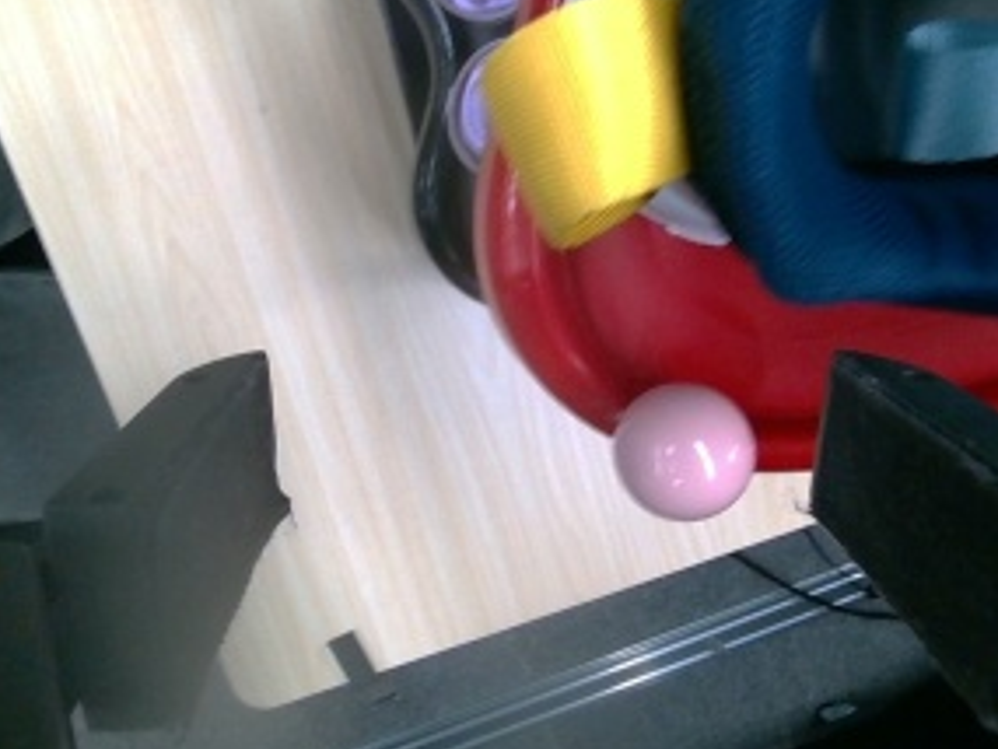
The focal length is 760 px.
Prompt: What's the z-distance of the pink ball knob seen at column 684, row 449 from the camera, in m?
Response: approximately 0.164 metres

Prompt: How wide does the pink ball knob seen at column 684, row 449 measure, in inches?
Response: approximately 1.2 inches

